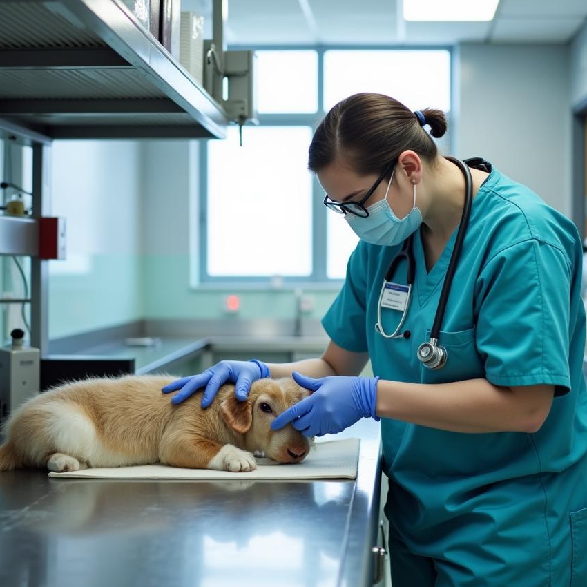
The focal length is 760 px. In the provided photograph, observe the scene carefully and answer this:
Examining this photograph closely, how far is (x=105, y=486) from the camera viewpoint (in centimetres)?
140

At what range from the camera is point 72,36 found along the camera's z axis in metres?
1.44

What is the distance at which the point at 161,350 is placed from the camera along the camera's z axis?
4558 mm

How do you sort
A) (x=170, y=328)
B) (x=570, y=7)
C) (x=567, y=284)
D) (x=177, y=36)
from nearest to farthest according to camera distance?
(x=567, y=284) < (x=177, y=36) < (x=570, y=7) < (x=170, y=328)

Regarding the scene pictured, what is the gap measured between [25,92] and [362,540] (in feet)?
4.52

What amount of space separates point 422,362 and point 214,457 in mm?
443

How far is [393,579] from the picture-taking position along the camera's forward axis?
165cm

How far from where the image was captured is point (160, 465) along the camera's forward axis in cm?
154

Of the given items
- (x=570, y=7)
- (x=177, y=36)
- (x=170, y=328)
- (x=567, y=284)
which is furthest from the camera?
(x=170, y=328)

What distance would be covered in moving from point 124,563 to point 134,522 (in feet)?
0.57

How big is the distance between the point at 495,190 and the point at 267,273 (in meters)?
4.59

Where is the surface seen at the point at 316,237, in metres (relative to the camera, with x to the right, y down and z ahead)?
(0.18, -0.43, 5.94)

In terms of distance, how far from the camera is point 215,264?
609 centimetres

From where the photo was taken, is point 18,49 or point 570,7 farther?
point 570,7

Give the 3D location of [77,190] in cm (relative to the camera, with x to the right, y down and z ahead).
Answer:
(-123, -59, 436)

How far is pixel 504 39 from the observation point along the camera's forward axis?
537 cm

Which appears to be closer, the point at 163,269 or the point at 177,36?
the point at 177,36

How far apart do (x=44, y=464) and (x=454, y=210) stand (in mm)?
954

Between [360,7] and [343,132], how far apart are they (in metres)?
3.65

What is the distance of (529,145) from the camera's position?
18.0ft

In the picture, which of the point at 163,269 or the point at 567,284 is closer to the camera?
the point at 567,284

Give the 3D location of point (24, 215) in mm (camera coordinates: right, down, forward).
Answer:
(-803, -232, 2288)

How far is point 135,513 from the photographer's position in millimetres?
1239
